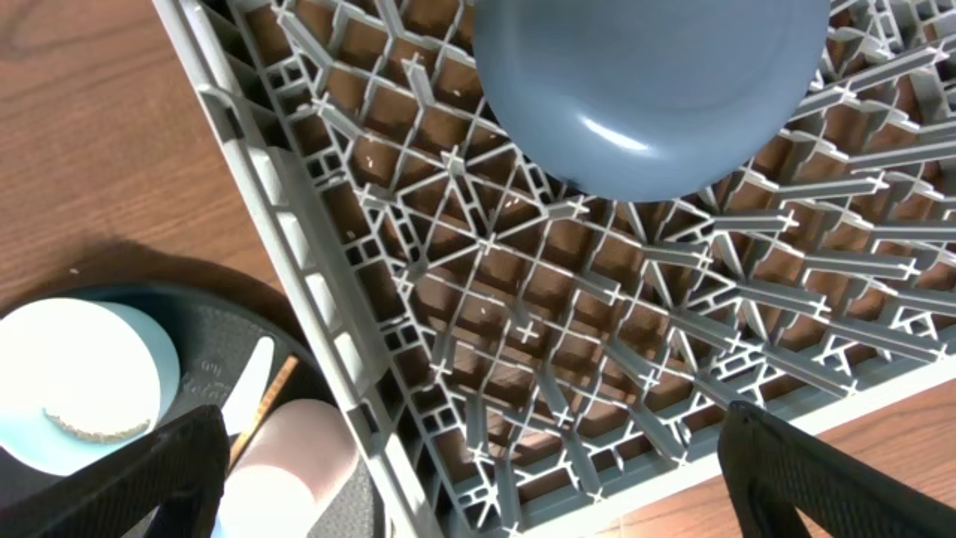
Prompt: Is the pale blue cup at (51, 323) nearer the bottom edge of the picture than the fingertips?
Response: no

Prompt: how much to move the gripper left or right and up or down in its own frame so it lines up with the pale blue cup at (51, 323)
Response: left: 11.5 in / down: 4.0 in

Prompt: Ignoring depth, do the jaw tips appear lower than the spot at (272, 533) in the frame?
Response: no

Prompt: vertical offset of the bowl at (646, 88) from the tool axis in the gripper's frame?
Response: up: 2.0 in

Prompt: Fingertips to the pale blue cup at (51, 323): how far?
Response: 14.8 in

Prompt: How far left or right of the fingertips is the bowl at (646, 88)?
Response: right: 3.4 in

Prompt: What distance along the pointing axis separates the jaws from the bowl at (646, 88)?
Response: 7.4 in

